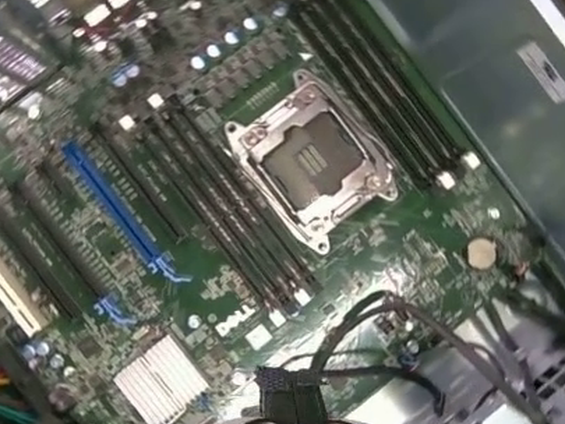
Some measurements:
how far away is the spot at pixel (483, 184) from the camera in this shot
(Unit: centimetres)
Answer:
The camera is 36.4 centimetres from the spot at pixel (483, 184).
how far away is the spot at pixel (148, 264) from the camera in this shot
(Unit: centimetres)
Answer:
The camera is 33.8 centimetres from the spot at pixel (148, 264).
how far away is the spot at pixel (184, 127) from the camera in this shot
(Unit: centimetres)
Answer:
The camera is 34.3 centimetres from the spot at pixel (184, 127).
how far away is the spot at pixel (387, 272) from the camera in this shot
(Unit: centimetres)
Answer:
The camera is 36.0 centimetres from the spot at pixel (387, 272).
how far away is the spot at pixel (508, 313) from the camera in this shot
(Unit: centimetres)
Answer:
The camera is 38.7 centimetres from the spot at pixel (508, 313).
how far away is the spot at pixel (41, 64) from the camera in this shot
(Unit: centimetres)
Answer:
The camera is 31.7 centimetres from the spot at pixel (41, 64).
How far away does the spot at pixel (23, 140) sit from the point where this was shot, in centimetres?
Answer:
I'd say 33.7 centimetres.
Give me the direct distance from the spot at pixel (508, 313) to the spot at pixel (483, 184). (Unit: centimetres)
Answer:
Somewhere around 9.4 centimetres.
